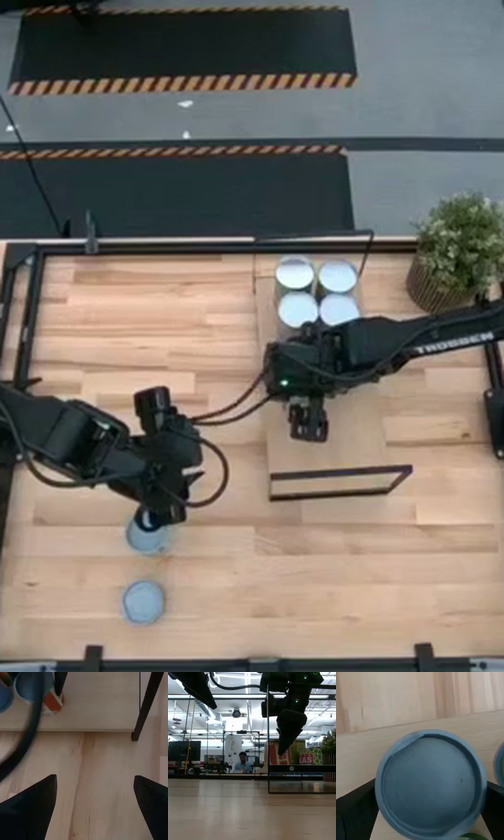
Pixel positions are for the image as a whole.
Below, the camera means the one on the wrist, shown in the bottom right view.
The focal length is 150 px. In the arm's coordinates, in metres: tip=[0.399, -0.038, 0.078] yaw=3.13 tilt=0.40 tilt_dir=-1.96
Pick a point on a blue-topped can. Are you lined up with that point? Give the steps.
Blue-topped can: at (430, 795)
Going straight down, the gripper lands at: (429, 783)
Offset right in the picture ≈ -0.005 m
Offset up in the picture ≈ -0.003 m
Picture right, in the arm's axes = (cos(yaw), sin(yaw)) = (cos(3.13), sin(3.13)) = (-1.000, 0.012)
Picture up, in the arm's axes = (-sin(yaw), cos(yaw)) = (-0.012, -1.000)
Move = offset right × picture right + offset up × picture up = -0.005 × (-1.000, 0.012) + (-0.003) × (-0.012, -1.000) = (0.005, 0.003) m
Target = tip + move = (0.399, -0.038) + (0.005, 0.003) = (0.404, -0.035) m
Distance to move = √(0.005² + 0.003²) = 0.006 m
Lined up (within 0.02 m)? 0.006 < 0.02, so yes
